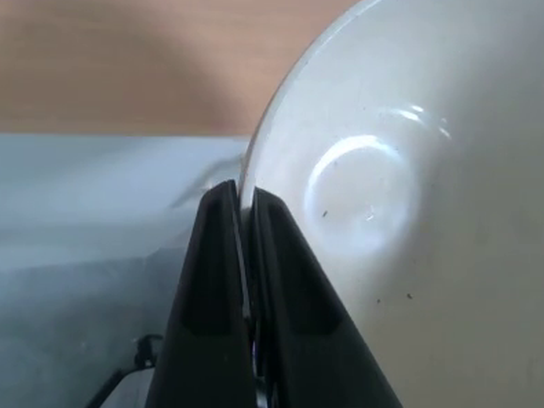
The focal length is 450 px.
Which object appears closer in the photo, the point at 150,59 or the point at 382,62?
the point at 382,62

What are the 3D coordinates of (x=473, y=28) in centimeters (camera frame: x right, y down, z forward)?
(6.0, -5.3, 14.6)

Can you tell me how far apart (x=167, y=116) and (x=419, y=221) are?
0.410 ft

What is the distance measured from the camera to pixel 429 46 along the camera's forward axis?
151 mm

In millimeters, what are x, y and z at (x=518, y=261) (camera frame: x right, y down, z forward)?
(89, 21, 176)

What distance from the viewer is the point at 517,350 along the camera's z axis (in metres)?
0.165

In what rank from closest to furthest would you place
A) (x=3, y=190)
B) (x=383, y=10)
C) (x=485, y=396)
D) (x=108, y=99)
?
1. (x=383, y=10)
2. (x=485, y=396)
3. (x=108, y=99)
4. (x=3, y=190)

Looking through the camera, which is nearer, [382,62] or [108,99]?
[382,62]

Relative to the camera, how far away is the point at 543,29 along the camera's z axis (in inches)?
5.65

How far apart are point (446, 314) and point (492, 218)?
0.131ft

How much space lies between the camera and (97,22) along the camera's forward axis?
0.702 ft

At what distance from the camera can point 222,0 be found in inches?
10.17

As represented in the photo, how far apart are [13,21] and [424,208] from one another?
0.647 ft

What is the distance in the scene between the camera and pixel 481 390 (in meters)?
0.160

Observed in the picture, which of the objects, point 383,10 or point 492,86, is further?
point 492,86

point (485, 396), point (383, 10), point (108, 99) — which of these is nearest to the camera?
point (383, 10)

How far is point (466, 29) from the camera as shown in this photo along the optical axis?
14.7 centimetres

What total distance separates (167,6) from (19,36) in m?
0.080

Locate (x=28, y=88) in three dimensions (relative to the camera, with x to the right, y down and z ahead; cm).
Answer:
(-10.8, -5.1, 18.7)

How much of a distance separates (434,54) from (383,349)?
0.104 meters

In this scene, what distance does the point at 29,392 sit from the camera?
80.8cm

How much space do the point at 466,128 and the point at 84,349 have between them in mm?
897

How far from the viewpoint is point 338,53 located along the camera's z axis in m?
0.135
